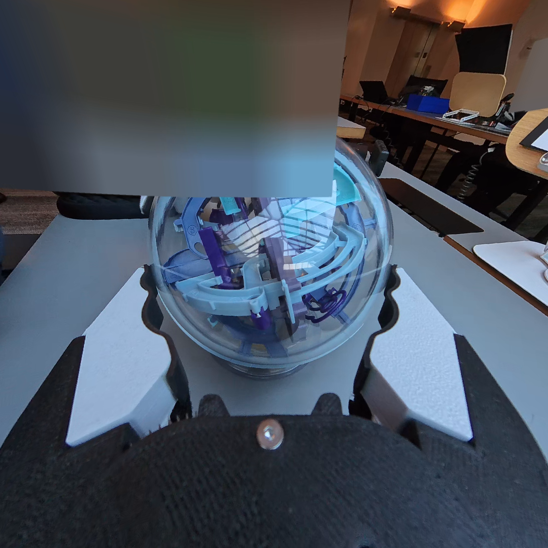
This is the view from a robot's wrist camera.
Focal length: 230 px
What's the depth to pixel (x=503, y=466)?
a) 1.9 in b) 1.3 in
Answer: a
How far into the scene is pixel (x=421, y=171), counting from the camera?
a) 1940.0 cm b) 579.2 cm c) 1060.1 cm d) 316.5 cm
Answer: d
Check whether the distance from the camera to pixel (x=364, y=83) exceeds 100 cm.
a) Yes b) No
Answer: a
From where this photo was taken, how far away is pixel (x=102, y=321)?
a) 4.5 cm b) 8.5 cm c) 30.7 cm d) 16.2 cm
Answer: b
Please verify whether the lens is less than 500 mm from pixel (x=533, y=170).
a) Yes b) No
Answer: a
